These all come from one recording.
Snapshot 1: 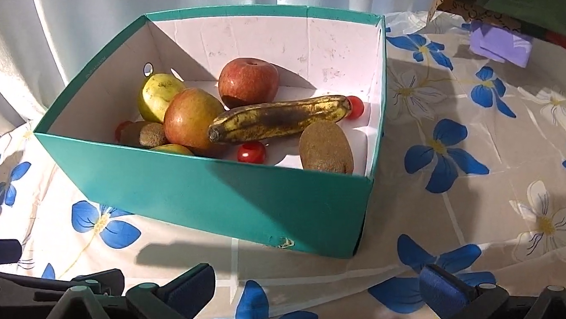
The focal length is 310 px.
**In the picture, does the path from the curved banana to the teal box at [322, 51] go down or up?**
up

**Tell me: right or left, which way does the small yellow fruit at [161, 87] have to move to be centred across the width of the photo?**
right

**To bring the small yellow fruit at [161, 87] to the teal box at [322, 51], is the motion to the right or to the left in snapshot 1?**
right

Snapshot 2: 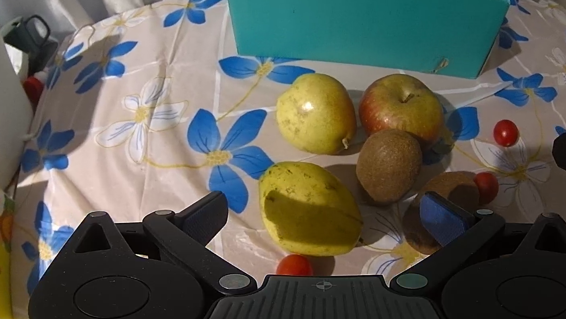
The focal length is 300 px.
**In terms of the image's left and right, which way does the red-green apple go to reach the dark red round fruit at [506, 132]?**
right

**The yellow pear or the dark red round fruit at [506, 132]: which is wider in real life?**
the yellow pear

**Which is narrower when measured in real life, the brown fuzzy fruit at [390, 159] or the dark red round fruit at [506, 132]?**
the dark red round fruit

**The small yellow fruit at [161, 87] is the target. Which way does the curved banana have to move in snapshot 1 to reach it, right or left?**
left

